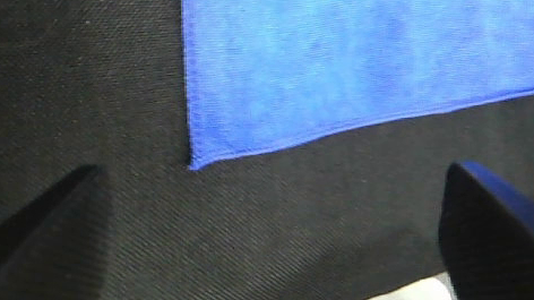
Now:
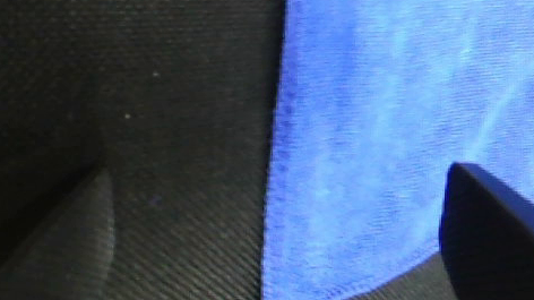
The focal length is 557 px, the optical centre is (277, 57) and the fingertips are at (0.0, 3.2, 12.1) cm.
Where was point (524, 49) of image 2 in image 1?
out of view
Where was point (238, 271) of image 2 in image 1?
[172, 127]
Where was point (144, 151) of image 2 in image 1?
[100, 43]
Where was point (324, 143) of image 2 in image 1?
[221, 48]
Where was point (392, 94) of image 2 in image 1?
[268, 19]
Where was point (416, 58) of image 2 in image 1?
out of view
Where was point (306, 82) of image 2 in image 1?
[200, 8]
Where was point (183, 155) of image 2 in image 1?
[126, 49]
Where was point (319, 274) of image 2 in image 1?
[231, 136]
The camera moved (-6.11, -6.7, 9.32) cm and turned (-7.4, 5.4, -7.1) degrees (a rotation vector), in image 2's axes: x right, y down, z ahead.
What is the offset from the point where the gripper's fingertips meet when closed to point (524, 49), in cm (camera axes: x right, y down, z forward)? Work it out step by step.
Match in image 1: out of view, so can't triangulate
Depth: about 21.4 cm
Right of the camera = (x - centre x) * depth / focal length = (524 - 277) * 21.4 / 557 = 9.5 cm
Down from the camera = (y - centre y) * depth / focal length = (49 - 57) * 21.4 / 557 = -0.3 cm
From the fingertips = (right, down, depth) - fingertips = (9.5, -0.3, 21.4) - (0.0, 3.2, 12.1) = (9.5, -3.5, 9.3) cm
Would the fingertips close on that exact spot? no
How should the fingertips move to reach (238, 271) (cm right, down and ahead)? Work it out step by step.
Match in image 1: (172, 127)
Lens distortion: small
Without the rotation = (172, 127) rotated by (7.4, -5.4, 7.1) degrees = (114, 39)
Shift in y = 39 - 271 = -232 px
Pixels from centre = 39 - 57 = -18 px
Depth = (focal length * move down - pixels from centre * move ahead) / shift = (557 * (-6.7) - (-18) * 9.32) / (-232) = (-3731.9 - (-167.76)) / (-232) = -3564.14 / (-232) = 15.4 cm
Right of the camera = (x - centre x) * depth / focal length = (238 - 277) * 15.4 / 557 = -1.1 cm
Down from the camera = (y - centre y) * depth / focal length = (271 - 57) * 15.4 / 557 = 5.9 cm
From the fingertips = (right, down, depth) - fingertips = (-1.1, 5.9, 15.4) - (0.0, 3.2, 12.1) = (-1.1, 2.7, 3.3) cm
Would the fingertips close on that exact spot? no
